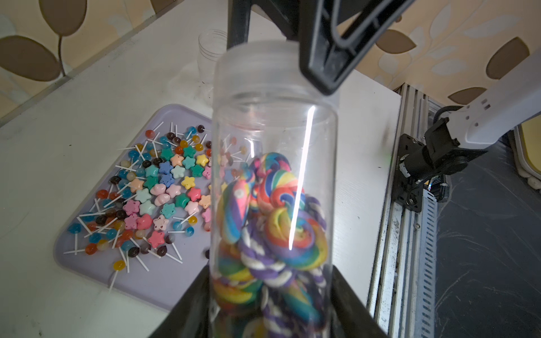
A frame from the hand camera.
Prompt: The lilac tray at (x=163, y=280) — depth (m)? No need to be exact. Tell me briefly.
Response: The distance from the camera to the lilac tray at (x=163, y=280) is 0.29 meters.

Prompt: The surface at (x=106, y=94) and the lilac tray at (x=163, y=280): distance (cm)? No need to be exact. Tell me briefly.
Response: The surface at (x=106, y=94) and the lilac tray at (x=163, y=280) are 37 centimeters apart.

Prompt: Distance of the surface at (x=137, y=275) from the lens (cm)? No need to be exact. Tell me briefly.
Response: The z-distance from the camera to the surface at (x=137, y=275) is 28 centimeters.

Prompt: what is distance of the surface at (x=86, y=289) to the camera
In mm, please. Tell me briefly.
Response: The camera is separated from the surface at (x=86, y=289) by 268 millimeters.

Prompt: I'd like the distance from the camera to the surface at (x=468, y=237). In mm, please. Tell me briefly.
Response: Along the camera's viewing axis, the surface at (x=468, y=237) is 434 millimeters out.

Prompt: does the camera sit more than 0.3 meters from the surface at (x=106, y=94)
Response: Yes.

